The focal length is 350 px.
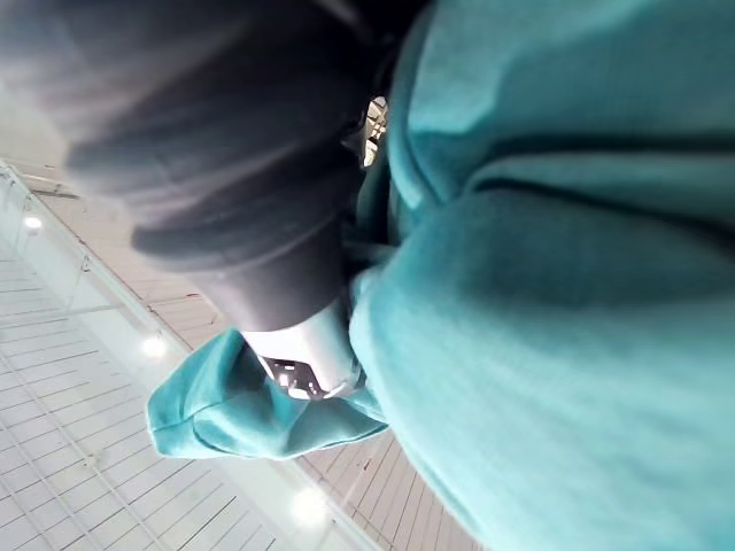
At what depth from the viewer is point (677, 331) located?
33 mm

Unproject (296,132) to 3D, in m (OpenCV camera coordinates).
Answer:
(-0.009, -0.022, 0.048)

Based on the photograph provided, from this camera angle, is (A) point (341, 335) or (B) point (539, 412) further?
(A) point (341, 335)

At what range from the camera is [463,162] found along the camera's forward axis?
0.065 metres

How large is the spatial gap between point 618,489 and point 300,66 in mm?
63

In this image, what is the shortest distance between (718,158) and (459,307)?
0.040m

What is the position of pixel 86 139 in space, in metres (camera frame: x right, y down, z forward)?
(-0.034, -0.018, 0.043)

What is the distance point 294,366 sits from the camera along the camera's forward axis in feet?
0.240

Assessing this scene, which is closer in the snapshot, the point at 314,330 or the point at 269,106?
the point at 269,106

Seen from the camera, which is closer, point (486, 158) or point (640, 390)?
point (640, 390)

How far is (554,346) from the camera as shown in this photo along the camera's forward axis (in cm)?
3.8

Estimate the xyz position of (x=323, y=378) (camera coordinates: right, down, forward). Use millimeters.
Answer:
(-8, 20, 77)

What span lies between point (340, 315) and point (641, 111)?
0.056 meters

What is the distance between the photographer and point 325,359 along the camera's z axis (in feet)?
0.237

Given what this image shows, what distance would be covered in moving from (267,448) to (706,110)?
11.8cm

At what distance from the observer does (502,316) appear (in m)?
0.040

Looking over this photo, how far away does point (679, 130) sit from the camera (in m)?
0.048

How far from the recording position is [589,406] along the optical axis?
0.125 ft

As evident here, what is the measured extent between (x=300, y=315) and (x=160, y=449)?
0.085 metres

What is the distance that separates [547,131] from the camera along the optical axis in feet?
0.185
